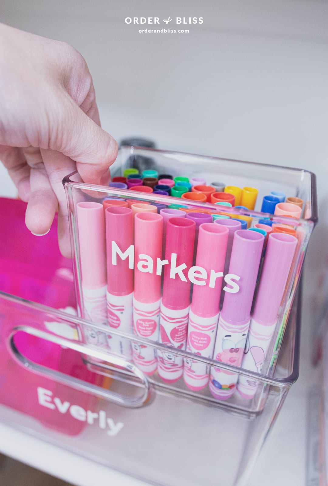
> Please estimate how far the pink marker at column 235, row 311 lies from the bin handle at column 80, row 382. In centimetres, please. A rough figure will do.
10 centimetres
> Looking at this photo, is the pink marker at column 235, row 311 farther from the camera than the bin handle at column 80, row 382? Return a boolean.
False
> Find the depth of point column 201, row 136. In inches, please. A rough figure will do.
12 inches
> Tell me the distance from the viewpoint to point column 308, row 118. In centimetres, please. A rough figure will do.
28 centimetres
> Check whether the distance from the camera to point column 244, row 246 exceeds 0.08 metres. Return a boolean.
True
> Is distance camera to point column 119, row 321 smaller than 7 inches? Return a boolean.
False
